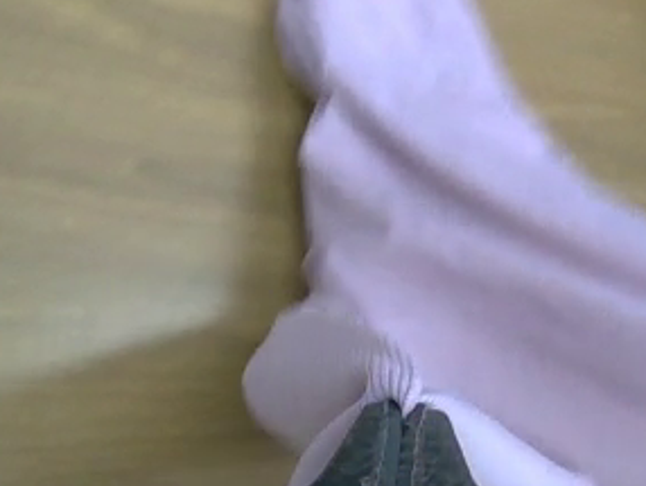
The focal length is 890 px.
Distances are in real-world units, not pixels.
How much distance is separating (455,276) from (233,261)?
10.2 cm

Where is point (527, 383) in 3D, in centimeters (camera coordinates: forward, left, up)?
(35.9, -8.5, -5.8)

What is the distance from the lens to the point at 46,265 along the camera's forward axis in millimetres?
371

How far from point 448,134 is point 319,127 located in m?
0.06

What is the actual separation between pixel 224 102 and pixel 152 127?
0.04m

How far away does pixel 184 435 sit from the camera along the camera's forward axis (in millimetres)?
386

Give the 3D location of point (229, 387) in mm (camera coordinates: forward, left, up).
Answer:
(402, 41, -65)

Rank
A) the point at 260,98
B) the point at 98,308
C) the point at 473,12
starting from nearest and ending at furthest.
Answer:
the point at 98,308
the point at 260,98
the point at 473,12

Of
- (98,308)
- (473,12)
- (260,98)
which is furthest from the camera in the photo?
(473,12)

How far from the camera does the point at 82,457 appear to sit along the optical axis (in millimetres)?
362

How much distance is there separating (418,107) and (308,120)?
0.182 feet

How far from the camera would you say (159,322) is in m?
0.39

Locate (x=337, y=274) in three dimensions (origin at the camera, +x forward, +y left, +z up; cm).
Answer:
(41.0, -0.7, -1.5)

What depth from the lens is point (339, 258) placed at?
41.3 cm

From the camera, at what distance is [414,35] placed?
1.567ft

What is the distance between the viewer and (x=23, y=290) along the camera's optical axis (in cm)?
36.5

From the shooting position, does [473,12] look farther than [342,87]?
Yes

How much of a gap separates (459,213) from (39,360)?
0.618 feet

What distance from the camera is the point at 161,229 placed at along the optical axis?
401 mm

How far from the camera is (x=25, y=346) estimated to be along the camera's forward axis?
14.19 inches

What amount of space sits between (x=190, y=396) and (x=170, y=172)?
0.10 meters

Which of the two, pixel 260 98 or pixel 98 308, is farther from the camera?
pixel 260 98
